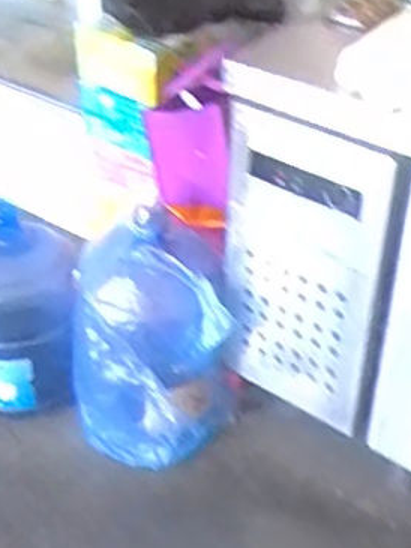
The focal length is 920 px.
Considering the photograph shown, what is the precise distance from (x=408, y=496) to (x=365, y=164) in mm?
722

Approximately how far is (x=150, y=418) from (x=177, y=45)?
2.271 feet

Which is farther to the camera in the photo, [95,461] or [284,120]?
[95,461]

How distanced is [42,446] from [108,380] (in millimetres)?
285

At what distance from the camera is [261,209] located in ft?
4.948

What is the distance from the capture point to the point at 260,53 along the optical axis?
1.488 meters

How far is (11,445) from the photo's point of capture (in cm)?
181.7

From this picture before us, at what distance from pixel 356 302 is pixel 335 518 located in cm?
45.7

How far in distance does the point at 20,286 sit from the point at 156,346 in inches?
12.41

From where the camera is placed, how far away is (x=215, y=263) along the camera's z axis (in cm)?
168.4

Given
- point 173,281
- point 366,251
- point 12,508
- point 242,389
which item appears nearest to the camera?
point 366,251

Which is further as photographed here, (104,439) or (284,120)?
(104,439)

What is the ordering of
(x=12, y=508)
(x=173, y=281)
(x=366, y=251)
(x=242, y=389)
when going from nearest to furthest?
(x=366, y=251), (x=173, y=281), (x=12, y=508), (x=242, y=389)

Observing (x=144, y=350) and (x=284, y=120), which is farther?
(x=144, y=350)

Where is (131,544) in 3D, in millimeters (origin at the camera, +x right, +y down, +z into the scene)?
(-136, 489, 1692)

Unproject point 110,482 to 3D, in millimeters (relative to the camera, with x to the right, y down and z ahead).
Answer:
(-185, 401, 1793)

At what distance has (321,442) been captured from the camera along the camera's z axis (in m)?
1.830

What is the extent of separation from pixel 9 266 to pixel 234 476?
0.595 m

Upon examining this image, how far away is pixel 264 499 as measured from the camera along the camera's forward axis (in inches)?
69.05

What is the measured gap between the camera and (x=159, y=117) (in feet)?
5.333

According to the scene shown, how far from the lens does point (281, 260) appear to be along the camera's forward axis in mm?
1562

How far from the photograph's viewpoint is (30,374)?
1774mm

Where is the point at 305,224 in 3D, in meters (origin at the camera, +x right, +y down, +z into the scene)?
(0.161, -0.081, 1.484)
